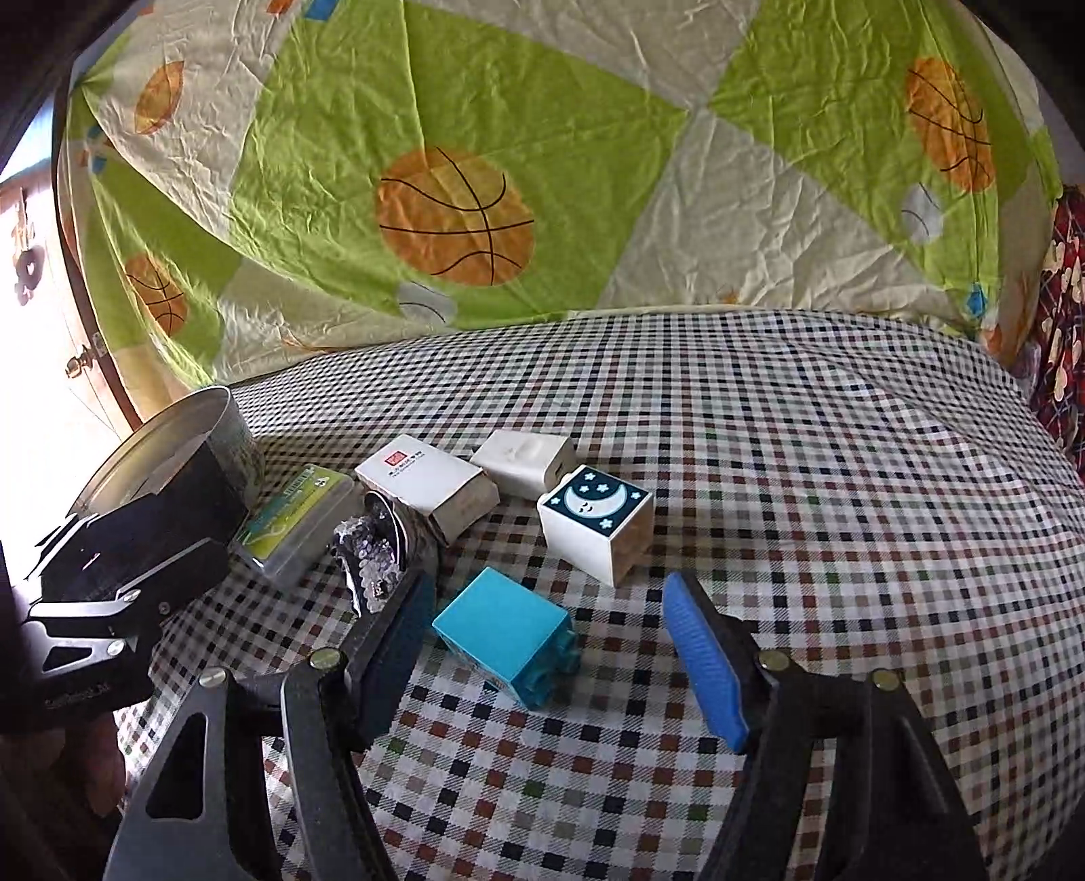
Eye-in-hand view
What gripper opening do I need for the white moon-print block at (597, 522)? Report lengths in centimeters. It measures about 4.8 cm.
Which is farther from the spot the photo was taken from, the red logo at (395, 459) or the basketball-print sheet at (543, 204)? I think the basketball-print sheet.
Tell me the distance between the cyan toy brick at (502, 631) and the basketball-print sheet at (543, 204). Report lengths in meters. roughly 0.351 m
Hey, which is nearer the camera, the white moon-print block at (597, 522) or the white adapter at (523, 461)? the white moon-print block
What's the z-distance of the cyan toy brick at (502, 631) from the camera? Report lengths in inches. Maybe 5.0 in.
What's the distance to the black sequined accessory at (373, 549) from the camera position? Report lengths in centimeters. About 17.0 cm.
